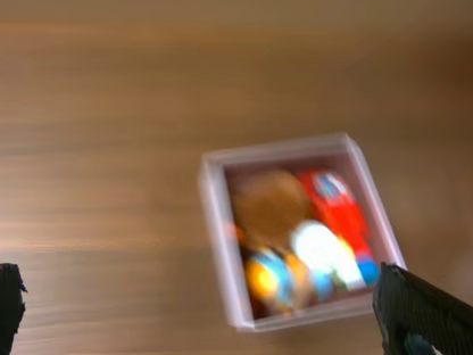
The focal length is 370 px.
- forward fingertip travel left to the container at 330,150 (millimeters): 363
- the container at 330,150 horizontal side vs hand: right
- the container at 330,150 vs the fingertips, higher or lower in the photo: higher
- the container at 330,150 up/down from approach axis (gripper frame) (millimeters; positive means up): -140
